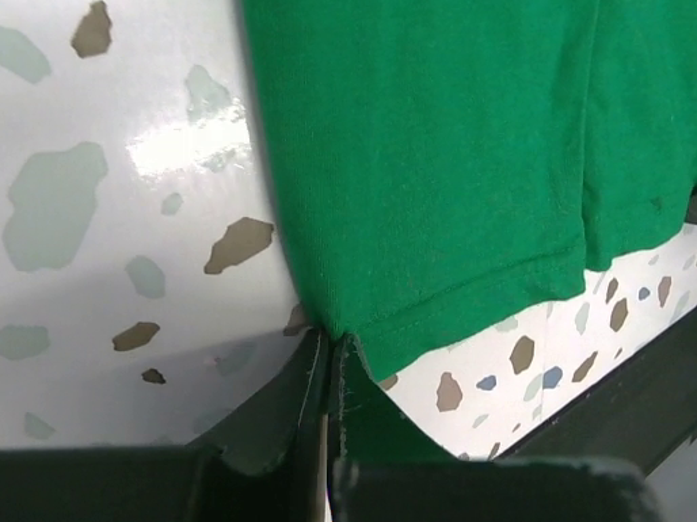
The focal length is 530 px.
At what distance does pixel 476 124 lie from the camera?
16.0 centimetres

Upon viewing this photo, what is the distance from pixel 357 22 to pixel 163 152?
0.178ft

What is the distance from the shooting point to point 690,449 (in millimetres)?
373

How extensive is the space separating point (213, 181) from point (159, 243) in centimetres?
1.8

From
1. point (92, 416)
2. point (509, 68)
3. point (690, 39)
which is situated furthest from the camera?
point (690, 39)

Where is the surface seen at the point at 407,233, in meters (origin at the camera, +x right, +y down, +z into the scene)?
(0.018, -0.008, 0.157)

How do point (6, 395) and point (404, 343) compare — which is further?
point (404, 343)

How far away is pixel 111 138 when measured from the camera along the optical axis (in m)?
0.105

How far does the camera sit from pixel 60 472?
0.033m

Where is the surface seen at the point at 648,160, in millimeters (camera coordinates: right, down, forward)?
(123, -41, 211)

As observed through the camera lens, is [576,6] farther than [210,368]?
Yes

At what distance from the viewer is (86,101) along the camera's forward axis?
100mm

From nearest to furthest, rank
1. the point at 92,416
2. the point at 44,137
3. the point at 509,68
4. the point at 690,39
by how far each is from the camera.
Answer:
the point at 44,137, the point at 92,416, the point at 509,68, the point at 690,39

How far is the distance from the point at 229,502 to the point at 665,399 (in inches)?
13.60

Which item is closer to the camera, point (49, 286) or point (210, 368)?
point (49, 286)

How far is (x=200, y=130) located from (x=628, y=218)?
185 mm

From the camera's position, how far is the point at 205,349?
0.133 meters

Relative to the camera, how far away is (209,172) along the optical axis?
4.64 inches

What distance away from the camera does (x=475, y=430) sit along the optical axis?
21.6 cm

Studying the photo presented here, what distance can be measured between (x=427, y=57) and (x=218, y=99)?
6.0cm

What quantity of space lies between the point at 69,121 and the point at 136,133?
0.040ft

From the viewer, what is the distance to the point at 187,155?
0.114 metres

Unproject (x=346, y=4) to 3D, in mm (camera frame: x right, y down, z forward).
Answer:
(0, -59, 120)
